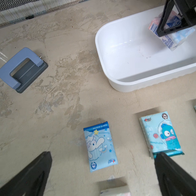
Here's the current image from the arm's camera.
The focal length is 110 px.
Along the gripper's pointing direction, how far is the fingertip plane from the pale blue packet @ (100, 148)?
Something like 7.4 centimetres.
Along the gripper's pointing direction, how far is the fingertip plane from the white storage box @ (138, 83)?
Something like 12.5 centimetres.
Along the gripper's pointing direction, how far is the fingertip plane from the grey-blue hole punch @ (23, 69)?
Something like 23.8 centimetres.
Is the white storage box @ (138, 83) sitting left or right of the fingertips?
Right, judging by the image.
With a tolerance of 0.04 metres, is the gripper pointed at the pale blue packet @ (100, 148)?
no
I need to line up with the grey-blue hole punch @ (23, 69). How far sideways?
Roughly 22.3 centimetres left.
